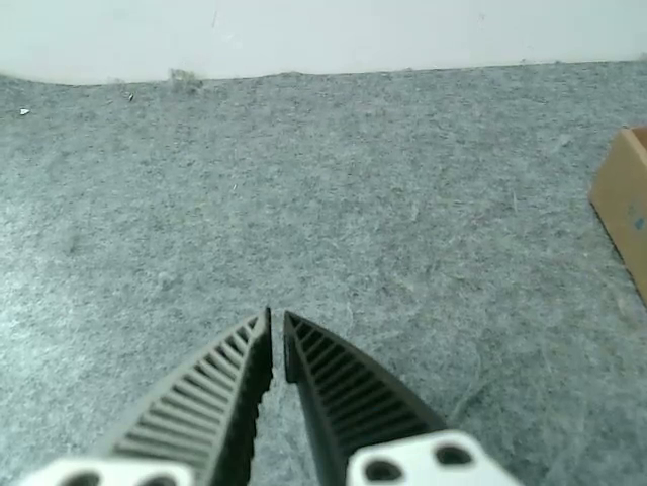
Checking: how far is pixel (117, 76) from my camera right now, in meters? 0.42 meters.
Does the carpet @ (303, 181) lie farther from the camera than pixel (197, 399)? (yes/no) Yes.
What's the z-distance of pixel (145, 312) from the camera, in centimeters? 25 centimeters.
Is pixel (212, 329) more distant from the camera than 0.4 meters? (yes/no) No.
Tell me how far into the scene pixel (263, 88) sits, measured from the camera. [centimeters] 39 centimeters.
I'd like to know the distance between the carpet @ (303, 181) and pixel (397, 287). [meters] 0.10 meters.
